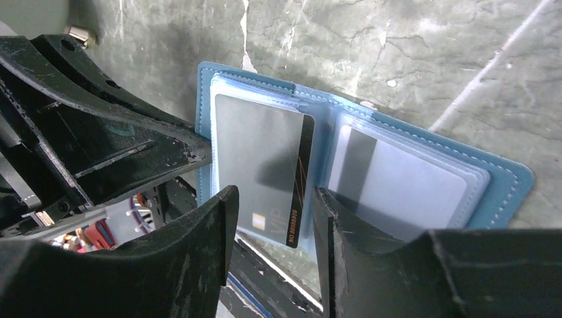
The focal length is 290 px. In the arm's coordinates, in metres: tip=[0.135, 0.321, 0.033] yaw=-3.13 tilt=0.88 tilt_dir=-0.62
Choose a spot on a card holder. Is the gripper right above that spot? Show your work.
Card holder: pixel (504, 179)
Where the gripper would land: (279, 191)
Error right in the image ≈ 0.088 m
Error up in the image ≈ 0.031 m
Image right, in the arm's axes = (cos(yaw), sin(yaw)) = (cos(-3.13), sin(-3.13)) = (-1.000, -0.012)
Image up, in the arm's axes = (-sin(yaw), cos(yaw)) = (0.012, -1.000)
Move = error right × image right + error up × image up = 0.088 × (-1.000, -0.012) + 0.031 × (0.012, -1.000) = (-0.088, -0.032) m
Target = tip + move = (0.135, 0.321) + (-0.088, -0.032) = (0.047, 0.289) m
Distance to move = √((-0.088)² + (-0.032)²) = 0.094 m
Lined up (within 0.02 m)? 0.094 ≥ 0.02, so no
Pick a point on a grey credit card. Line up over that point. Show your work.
Grey credit card: pixel (258, 152)
Where the gripper would land: (279, 191)
Error right in the image ≈ -0.011 m
Error up in the image ≈ 0.020 m
Image right, in the arm's axes = (cos(yaw), sin(yaw)) = (cos(-3.13), sin(-3.13)) = (-1.000, -0.012)
Image up, in the arm's axes = (-sin(yaw), cos(yaw)) = (0.012, -1.000)
Move = error right × image right + error up × image up = -0.011 × (-1.000, -0.012) + 0.020 × (0.012, -1.000) = (0.011, -0.020) m
Target = tip + move = (0.135, 0.321) + (0.011, -0.020) = (0.146, 0.301) m
Distance to move = √(0.011² + (-0.020)²) = 0.023 m
Lined up before the move (within 0.02 m)? 0.023 ≥ 0.02, so no
